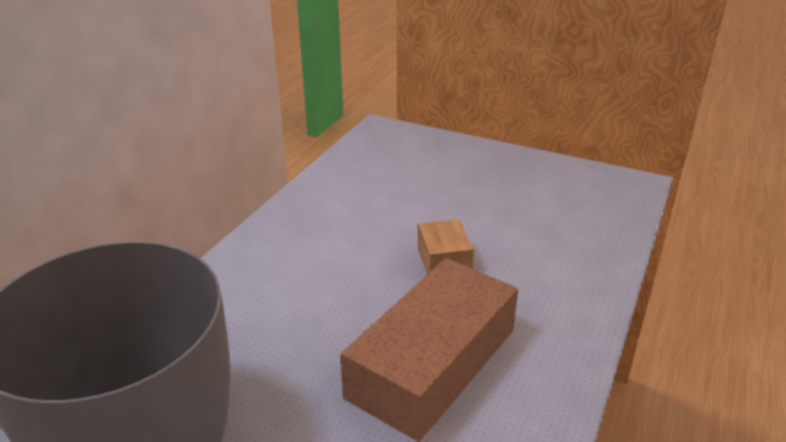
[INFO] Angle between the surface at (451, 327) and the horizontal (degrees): 0°
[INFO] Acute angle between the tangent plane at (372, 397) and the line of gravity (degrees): 0°
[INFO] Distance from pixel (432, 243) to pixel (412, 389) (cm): 28 cm
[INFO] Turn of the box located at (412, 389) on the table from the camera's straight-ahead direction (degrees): 36°
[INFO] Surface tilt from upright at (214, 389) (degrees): 4°
